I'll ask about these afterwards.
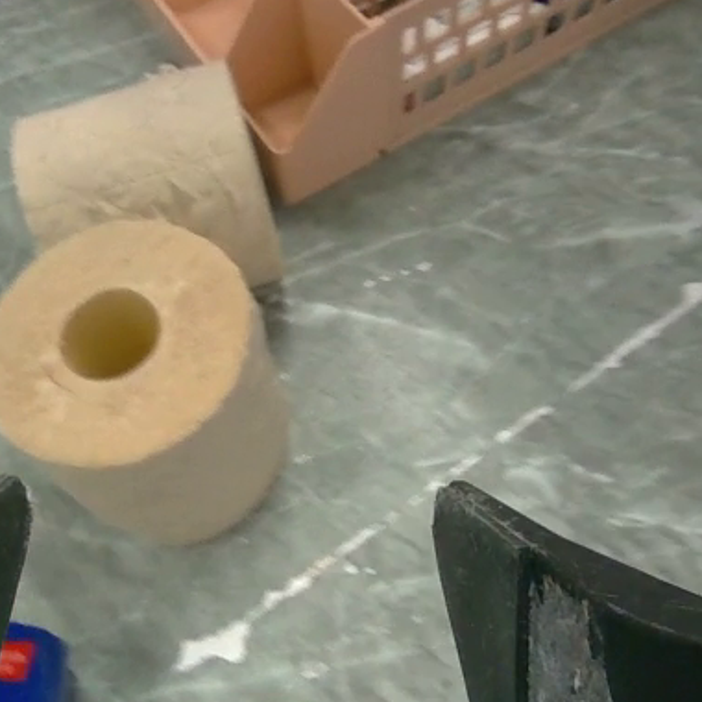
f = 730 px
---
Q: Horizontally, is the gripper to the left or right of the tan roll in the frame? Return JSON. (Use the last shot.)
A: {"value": "right"}
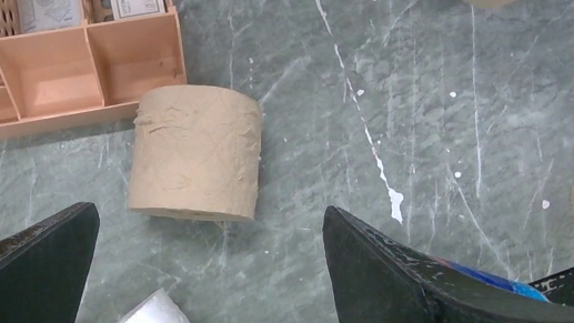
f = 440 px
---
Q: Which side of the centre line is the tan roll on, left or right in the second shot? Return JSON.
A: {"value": "left"}
